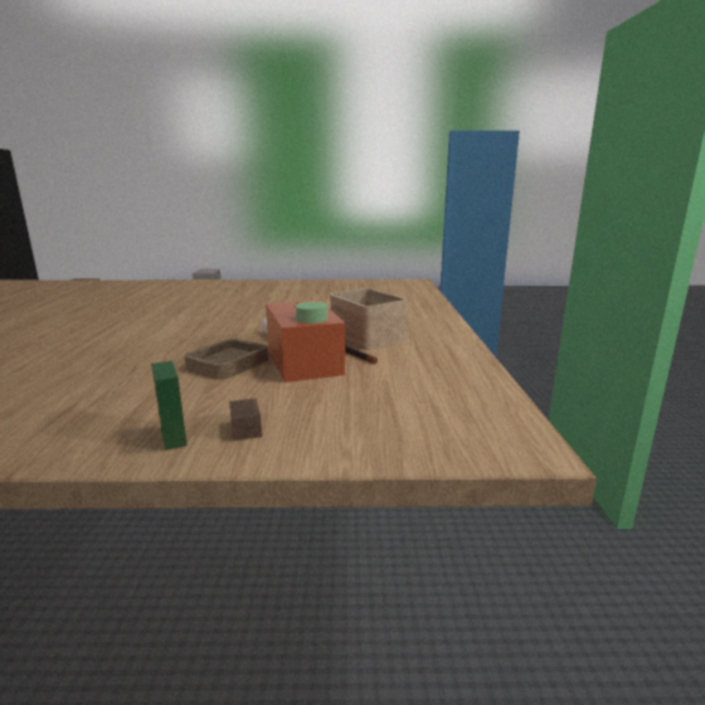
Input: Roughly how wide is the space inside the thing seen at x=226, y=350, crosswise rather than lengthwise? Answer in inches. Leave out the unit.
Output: 2.4
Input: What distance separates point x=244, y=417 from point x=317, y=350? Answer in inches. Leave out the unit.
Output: 6.3
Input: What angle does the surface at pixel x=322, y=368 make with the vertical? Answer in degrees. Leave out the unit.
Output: 0
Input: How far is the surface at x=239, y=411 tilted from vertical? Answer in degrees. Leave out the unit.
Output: 89
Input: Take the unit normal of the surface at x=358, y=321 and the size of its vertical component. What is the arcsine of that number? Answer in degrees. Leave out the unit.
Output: 0
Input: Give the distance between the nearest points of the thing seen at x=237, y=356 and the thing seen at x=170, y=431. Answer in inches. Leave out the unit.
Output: 4.6
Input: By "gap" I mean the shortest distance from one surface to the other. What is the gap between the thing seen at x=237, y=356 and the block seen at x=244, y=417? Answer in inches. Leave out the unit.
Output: 4.7
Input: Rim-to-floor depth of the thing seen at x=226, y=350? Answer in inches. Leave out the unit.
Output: 0.4
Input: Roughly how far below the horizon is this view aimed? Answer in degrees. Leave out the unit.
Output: 19
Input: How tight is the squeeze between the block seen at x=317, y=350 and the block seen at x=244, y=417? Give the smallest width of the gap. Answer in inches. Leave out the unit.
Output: 3.8
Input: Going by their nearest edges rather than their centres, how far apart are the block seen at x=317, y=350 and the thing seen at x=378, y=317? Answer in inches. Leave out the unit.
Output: 1.6
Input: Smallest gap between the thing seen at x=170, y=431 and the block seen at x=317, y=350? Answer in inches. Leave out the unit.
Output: 5.5
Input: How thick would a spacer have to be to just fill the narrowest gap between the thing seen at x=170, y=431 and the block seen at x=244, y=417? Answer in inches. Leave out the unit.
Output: 1.6
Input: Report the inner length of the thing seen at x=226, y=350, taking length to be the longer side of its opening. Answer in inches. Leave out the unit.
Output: 3.0
